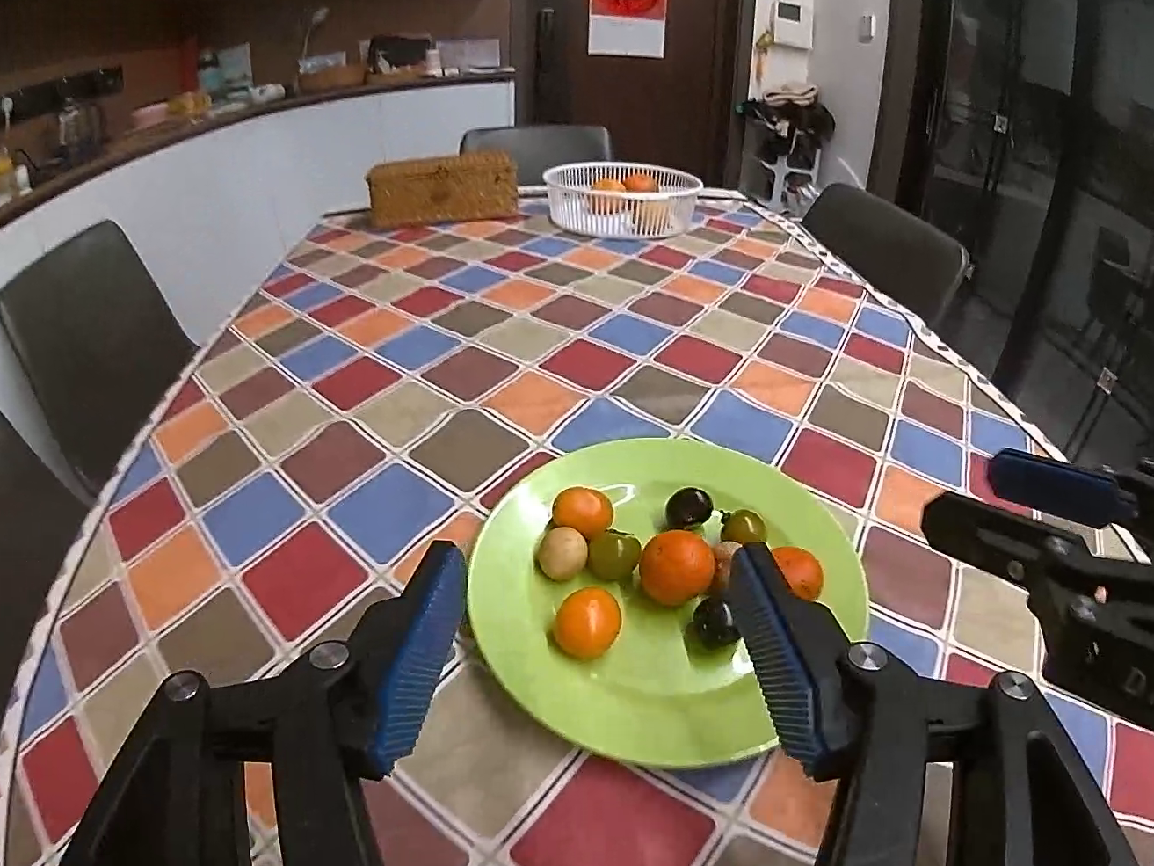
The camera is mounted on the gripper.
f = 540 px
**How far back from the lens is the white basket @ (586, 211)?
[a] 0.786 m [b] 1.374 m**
a

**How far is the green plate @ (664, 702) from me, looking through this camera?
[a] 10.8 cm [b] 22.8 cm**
b

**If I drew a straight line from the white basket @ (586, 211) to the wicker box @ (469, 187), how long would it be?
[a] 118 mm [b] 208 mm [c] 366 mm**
b

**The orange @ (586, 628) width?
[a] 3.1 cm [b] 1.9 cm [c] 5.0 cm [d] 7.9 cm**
a

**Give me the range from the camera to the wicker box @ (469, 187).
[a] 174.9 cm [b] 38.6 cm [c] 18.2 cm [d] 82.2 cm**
d

